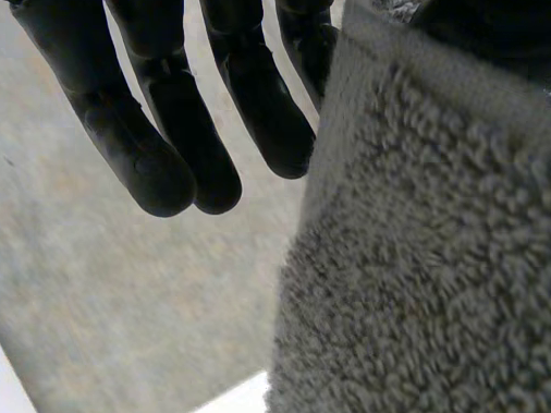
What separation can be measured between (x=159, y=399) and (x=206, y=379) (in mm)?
76

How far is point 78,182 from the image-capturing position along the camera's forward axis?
2.093 ft

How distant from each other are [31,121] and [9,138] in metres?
0.039

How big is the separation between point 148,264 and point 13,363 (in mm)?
234

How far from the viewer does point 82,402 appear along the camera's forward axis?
0.632 metres

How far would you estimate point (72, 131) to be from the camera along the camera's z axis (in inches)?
25.06

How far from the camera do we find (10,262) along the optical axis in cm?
61.5

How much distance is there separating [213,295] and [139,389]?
0.588ft

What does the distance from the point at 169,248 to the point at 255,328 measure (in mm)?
189

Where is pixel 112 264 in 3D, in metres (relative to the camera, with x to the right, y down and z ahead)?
(-0.245, 0.087, 0.645)

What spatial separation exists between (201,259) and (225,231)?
5.8cm

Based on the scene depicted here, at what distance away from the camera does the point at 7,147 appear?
61.9cm

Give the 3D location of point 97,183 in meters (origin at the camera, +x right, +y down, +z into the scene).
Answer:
(-0.266, -0.034, 0.643)

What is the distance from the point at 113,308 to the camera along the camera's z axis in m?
0.644

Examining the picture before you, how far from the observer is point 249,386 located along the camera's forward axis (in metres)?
0.640

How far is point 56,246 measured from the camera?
62.9 cm

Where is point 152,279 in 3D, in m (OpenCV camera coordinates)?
(-0.188, 0.112, 0.656)

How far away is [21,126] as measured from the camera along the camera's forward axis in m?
0.623
